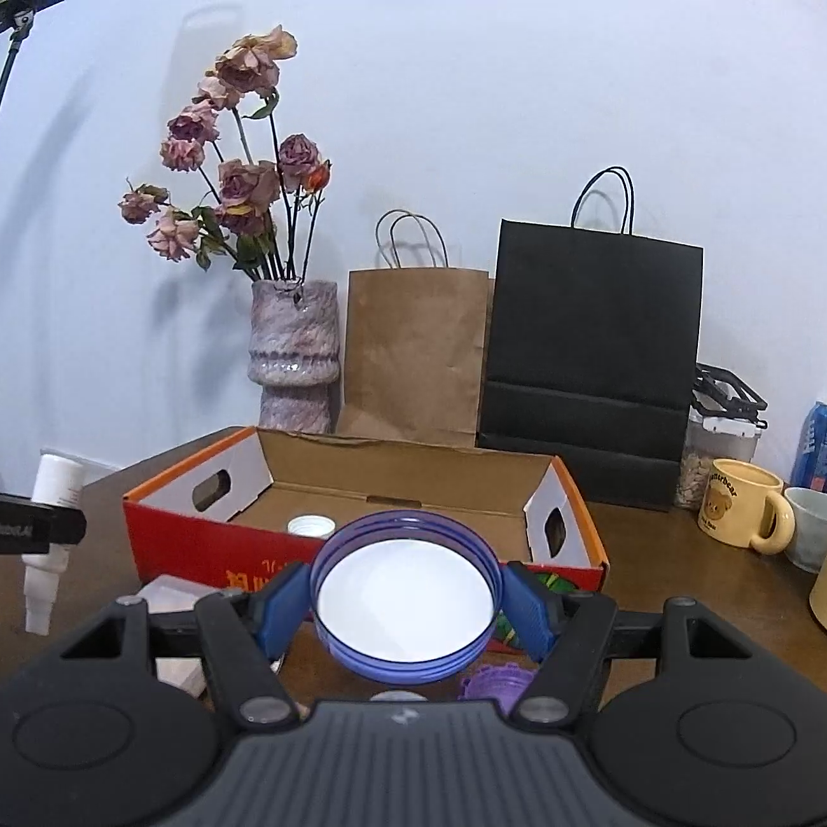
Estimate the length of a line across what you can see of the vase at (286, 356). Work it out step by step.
Physical span ≈ 12.9 cm
Edges: (249, 356), (339, 356)
Span in the image = 339 - 249 = 90 px
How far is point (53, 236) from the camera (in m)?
0.86
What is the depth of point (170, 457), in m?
0.61
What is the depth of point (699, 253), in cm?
44.1
